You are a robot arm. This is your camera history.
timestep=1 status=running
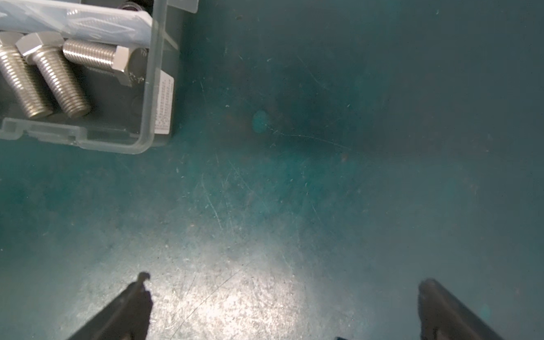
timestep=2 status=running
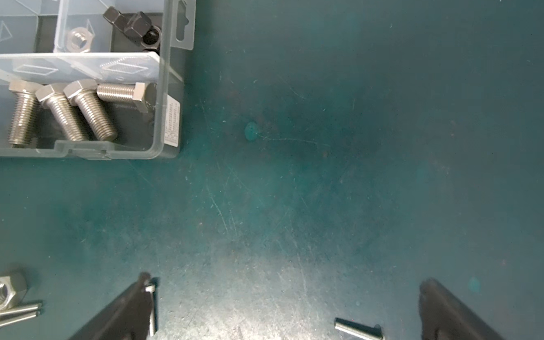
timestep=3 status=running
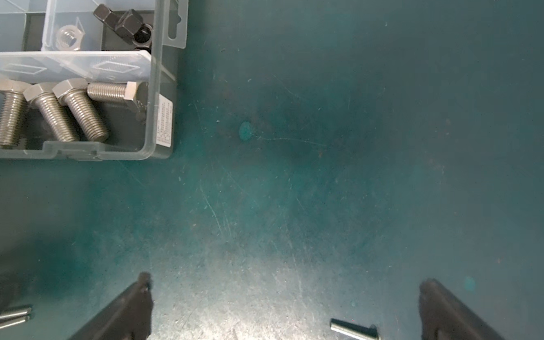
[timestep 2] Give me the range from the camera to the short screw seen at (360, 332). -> 8.8 inches
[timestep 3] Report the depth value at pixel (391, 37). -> 9.3 inches
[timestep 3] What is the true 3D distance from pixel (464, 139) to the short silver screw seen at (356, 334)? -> 6.8 inches
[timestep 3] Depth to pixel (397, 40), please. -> 9.2 inches
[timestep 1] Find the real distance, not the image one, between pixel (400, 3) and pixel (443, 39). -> 1.6 inches
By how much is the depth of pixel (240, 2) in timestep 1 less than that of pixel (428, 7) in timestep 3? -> 1.6 inches
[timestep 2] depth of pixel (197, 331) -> 9.3 inches
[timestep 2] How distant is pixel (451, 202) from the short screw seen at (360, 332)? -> 4.8 inches
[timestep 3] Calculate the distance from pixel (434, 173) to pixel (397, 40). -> 4.5 inches
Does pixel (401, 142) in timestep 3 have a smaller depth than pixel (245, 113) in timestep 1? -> no
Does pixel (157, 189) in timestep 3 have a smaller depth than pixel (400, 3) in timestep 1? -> no
